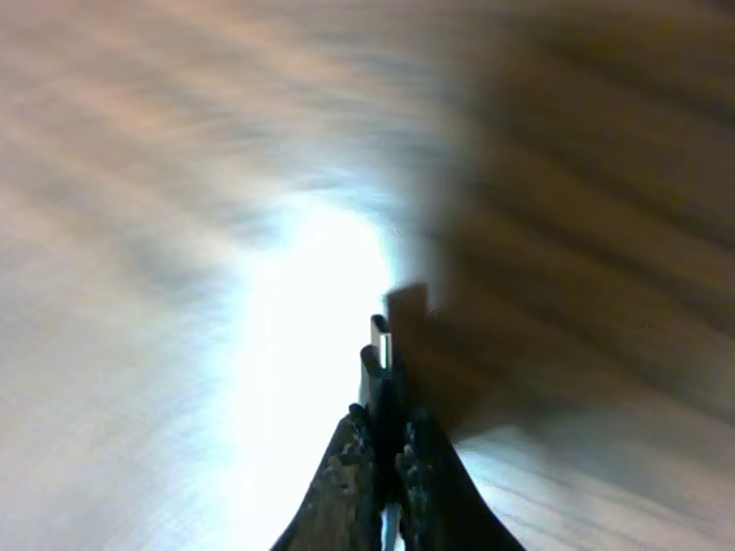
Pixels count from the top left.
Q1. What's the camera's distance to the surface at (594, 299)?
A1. About 81 millimeters

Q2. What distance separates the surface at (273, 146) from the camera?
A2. About 86 millimeters

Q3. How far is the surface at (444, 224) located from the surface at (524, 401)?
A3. About 36 millimeters

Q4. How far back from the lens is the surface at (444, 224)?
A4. About 83 millimeters

